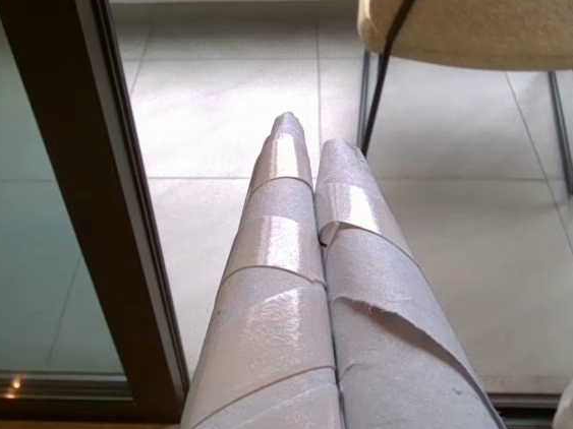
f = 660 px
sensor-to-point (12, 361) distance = 3.9 ft
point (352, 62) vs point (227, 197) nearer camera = point (227, 197)
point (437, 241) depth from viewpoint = 5.5 ft
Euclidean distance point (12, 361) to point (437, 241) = 3.4 ft
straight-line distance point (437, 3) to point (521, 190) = 2.1 ft
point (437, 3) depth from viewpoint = 4.4 ft
